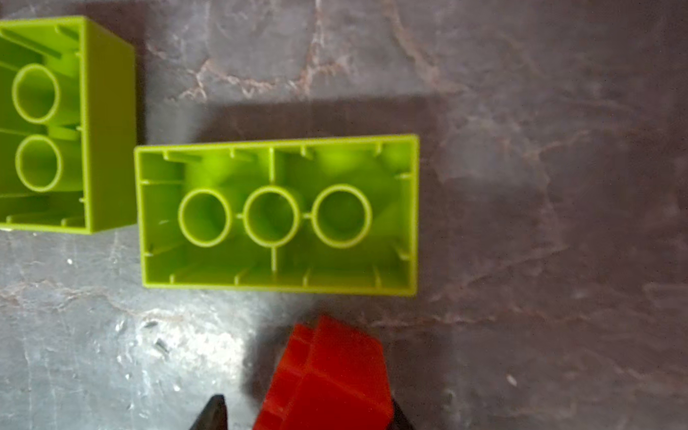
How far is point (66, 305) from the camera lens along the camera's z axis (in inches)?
4.02

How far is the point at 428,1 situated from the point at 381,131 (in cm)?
3.3

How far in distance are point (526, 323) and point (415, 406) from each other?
0.037 metres

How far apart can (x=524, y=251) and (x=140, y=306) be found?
11.4 cm

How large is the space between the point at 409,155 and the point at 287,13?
0.173 feet

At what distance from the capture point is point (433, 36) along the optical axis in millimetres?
94

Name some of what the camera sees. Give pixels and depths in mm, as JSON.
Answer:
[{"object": "worktop", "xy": [607, 190], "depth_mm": 97}]

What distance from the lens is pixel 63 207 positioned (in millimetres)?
88

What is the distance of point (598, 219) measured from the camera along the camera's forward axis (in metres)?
0.098

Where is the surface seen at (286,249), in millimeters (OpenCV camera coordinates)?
(-16, 9, 90)

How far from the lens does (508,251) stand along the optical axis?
0.099 meters

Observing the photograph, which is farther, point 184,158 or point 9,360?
point 9,360

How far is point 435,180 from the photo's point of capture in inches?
3.83

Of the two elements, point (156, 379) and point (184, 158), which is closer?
point (184, 158)

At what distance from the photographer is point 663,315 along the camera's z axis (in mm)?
99

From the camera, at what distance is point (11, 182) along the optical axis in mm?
80

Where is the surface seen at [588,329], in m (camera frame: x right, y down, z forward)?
(0.063, 0.028, 0.100)
